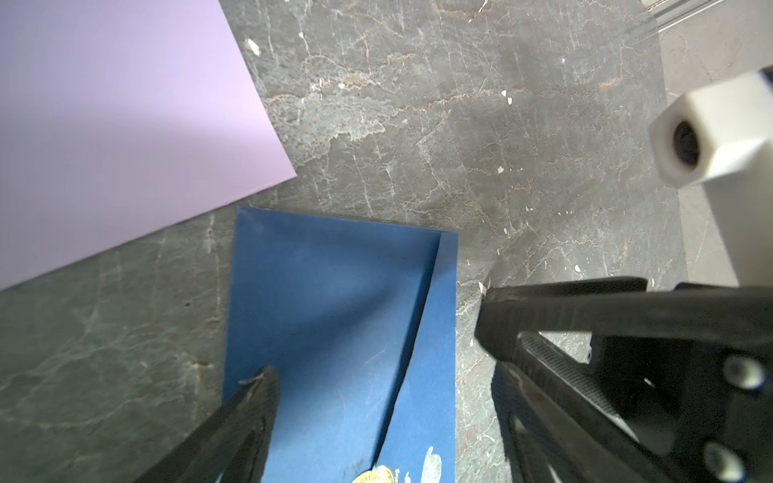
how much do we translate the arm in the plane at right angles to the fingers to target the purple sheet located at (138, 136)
Left by 7.5 cm and up by 7.5 cm.
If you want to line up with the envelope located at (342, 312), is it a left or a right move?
Left.
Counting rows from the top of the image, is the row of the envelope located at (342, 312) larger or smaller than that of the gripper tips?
Smaller.
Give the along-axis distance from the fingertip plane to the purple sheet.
2.3 cm.
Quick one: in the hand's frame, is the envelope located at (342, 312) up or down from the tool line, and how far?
Up by 0.8 cm.
